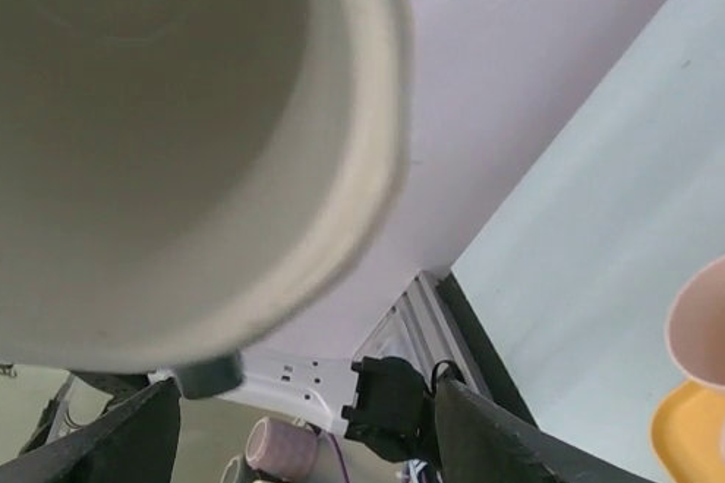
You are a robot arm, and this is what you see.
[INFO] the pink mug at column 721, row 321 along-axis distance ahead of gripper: 14.3cm.
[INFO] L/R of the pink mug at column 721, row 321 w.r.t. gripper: Right.
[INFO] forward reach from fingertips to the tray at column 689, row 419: 12.0cm.
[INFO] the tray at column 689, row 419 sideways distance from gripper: 27.0cm right.
